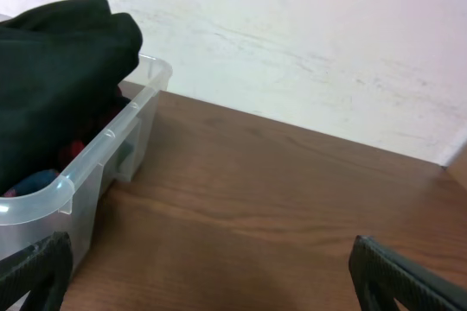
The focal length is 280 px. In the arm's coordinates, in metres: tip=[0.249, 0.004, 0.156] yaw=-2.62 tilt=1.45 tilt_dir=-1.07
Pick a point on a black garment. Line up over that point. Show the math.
Black garment: pixel (32, 70)
Going straight down, the gripper lands: below the image
Error right in the image: about -0.131 m
Error up in the image: about 0.135 m
Image right, in the arm's axes = (cos(yaw), sin(yaw)) = (cos(-2.62), sin(-2.62)) = (-0.867, -0.498)
Image up, in the arm's axes = (-sin(yaw), cos(yaw)) = (0.498, -0.867)
Move = error right * image right + error up * image up = -0.131 * (-0.867, -0.498) + 0.135 * (0.498, -0.867) = (0.181, -0.052) m
Target = tip + move = (0.249, 0.004) + (0.181, -0.052) = (0.430, -0.048) m
Length of the move = sqrt(0.181^2 + (-0.052)^2) = 0.188 m
Lined up before moving (within 0.02 m)? 0.188 >= 0.02, so no
